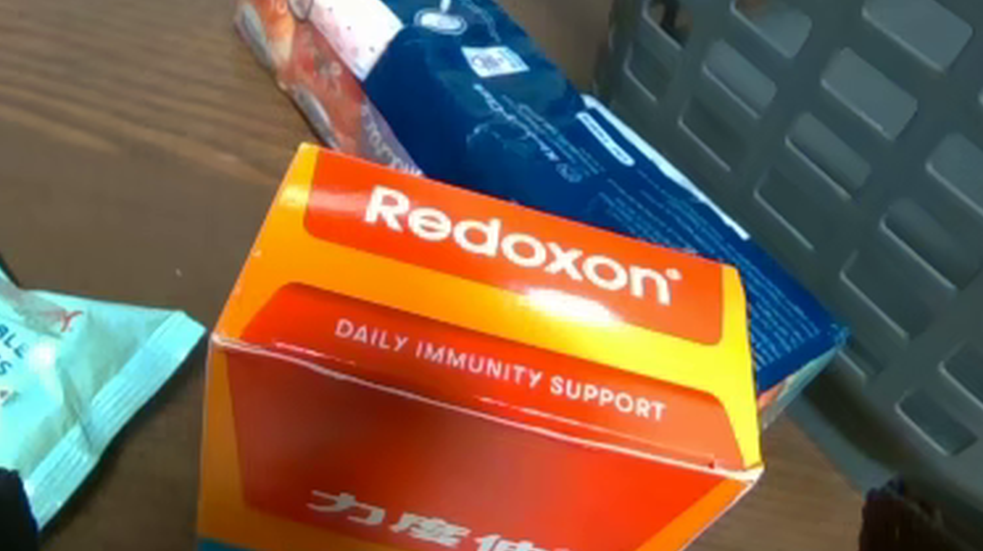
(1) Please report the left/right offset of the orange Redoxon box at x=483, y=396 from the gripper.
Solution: right by 5 mm
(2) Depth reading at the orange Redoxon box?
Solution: roughly 102 mm
